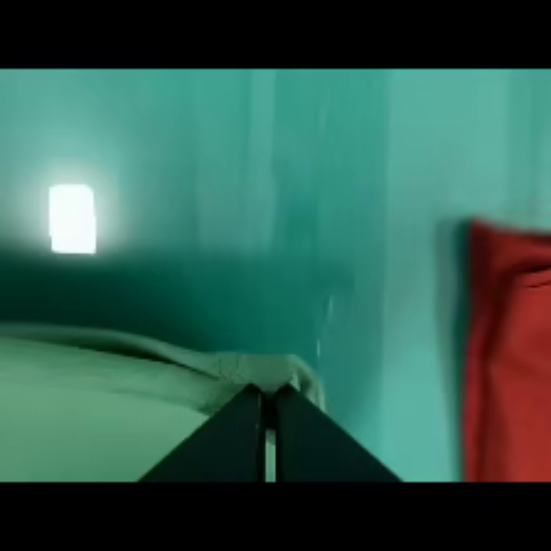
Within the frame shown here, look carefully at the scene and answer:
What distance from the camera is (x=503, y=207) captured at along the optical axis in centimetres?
37.5

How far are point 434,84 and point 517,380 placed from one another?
203mm

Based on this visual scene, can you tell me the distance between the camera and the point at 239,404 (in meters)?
0.145

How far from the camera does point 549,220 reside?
1.229ft

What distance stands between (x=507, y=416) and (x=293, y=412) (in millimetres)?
301

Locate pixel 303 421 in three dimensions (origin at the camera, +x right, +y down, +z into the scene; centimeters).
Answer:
(1.5, 2.7, 13.3)

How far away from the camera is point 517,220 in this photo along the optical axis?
0.376 metres

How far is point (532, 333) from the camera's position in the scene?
376 mm

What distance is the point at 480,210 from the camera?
37.6cm

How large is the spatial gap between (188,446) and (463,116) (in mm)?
330

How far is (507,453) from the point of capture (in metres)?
0.387

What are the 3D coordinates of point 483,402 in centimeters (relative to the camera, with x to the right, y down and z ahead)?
(16.7, 6.6, 38.7)

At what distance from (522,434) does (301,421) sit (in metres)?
0.315

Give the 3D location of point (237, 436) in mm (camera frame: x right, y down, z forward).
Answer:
(0, 29, 125)

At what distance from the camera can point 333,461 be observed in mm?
112

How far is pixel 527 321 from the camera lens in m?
0.374
